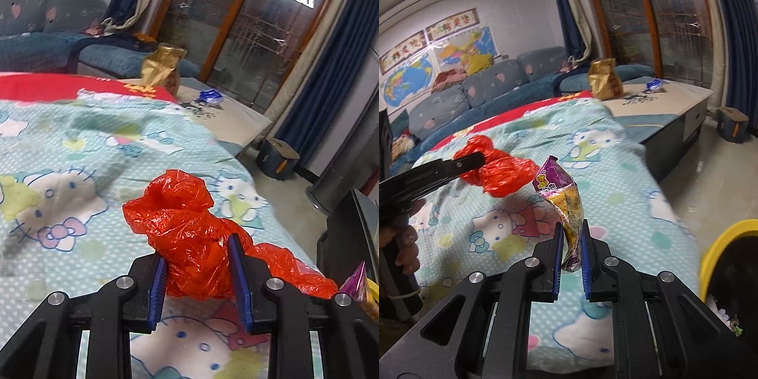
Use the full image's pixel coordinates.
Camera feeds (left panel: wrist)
Comparing the crumpled red bag @ (187, 233) and the surface at (55, 233), the more distant object is the surface at (55, 233).
Going straight from the blanket @ (15, 162) to the crumpled red bag @ (187, 233) covers 21.2cm.
In this image, the depth of the surface at (233, 236) is roughly 11.3cm.
The blanket @ (15, 162) is at a depth of 19.3cm.
The distance from the camera to the surface at (193, 207) is 11.9cm.
The estimated depth of the surface at (322, 266) from the camera is 103.3cm.
The estimated distance from the surface at (193, 207) to the surface at (298, 168) is 215.4cm.
Looking at the surface at (356, 102) and the surface at (298, 168), the camera sits closer to the surface at (356, 102).
